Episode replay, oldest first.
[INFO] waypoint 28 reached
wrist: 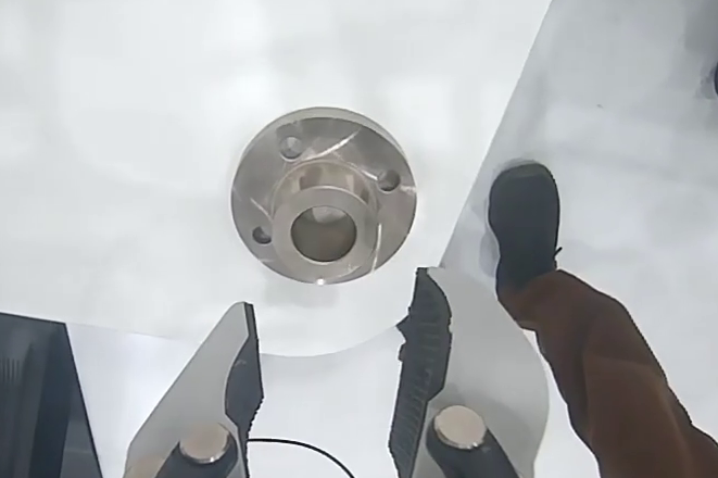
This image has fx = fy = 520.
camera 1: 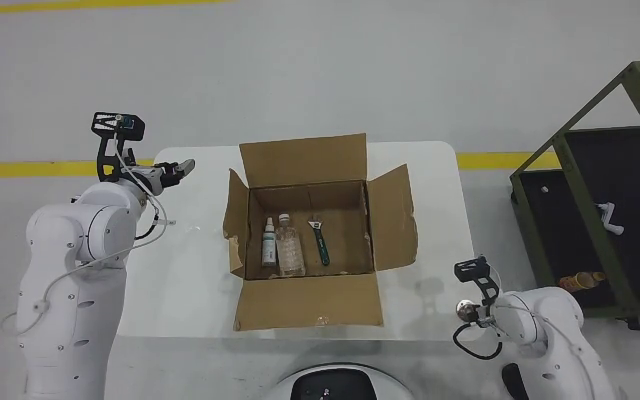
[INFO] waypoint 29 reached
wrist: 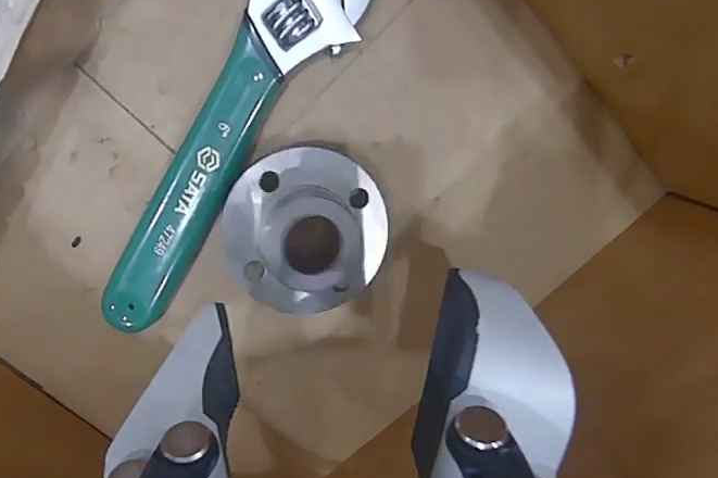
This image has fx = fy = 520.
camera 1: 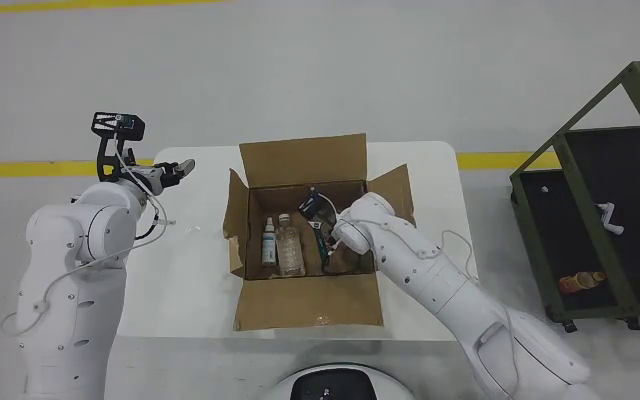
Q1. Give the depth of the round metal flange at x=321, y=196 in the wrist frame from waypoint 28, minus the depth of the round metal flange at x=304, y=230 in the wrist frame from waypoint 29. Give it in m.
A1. -0.022 m

